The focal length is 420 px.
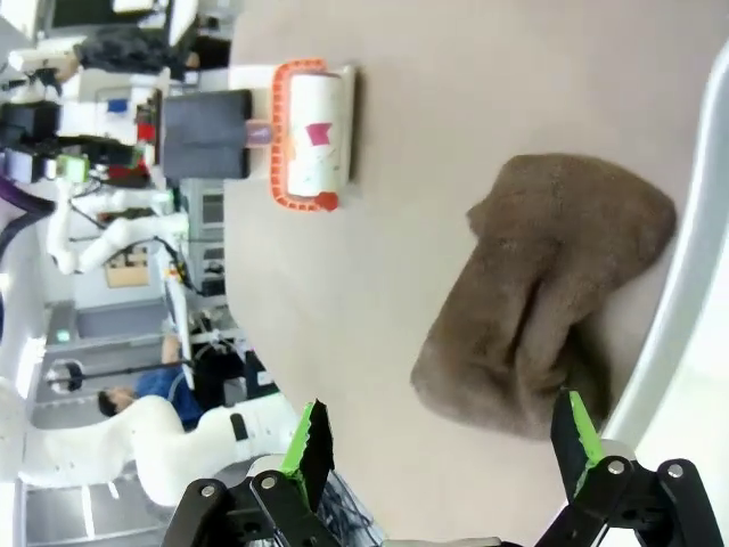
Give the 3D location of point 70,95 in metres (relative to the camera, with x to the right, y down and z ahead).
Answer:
(-3.727, -2.468, 4.057)

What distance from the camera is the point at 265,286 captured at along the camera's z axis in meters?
0.606

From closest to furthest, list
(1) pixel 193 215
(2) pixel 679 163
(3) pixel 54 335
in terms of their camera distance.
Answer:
(2) pixel 679 163 < (1) pixel 193 215 < (3) pixel 54 335

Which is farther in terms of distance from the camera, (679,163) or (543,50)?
(543,50)

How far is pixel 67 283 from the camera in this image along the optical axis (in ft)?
15.395

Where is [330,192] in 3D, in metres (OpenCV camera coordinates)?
(-0.023, -0.079, 0.342)

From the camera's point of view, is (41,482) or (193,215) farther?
(193,215)

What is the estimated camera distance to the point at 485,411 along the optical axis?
214 millimetres

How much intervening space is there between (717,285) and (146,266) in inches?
121.13

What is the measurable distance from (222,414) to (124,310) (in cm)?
517.8

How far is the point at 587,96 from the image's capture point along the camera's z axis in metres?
0.169

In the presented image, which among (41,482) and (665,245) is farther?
(41,482)

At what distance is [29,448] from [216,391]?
208.8cm

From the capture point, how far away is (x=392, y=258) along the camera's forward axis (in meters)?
0.330

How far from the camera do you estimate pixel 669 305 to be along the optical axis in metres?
0.133

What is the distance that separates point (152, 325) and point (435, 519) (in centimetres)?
540.1

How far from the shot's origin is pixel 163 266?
8.628 feet

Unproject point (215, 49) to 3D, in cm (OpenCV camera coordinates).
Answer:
(-76.6, -127.3, 190.5)

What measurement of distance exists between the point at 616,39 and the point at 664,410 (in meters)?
0.179

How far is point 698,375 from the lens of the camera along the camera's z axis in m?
0.139

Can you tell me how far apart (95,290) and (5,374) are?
2109 millimetres

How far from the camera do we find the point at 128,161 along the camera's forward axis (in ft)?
1.126

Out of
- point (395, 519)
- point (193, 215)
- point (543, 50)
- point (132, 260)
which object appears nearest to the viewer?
point (543, 50)
